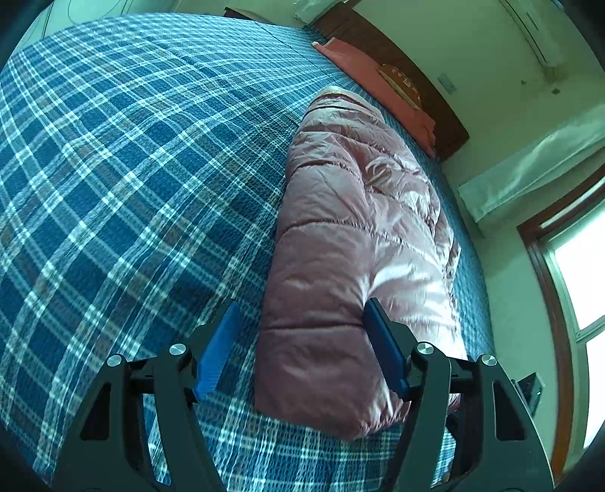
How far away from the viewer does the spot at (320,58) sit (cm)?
78.3
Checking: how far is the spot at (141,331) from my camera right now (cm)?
10.4
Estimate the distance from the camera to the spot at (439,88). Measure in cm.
132.5
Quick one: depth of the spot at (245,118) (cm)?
24.4
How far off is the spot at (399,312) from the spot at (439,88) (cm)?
208.3
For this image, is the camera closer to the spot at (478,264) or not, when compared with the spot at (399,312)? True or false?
False.
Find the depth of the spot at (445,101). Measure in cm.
134.6
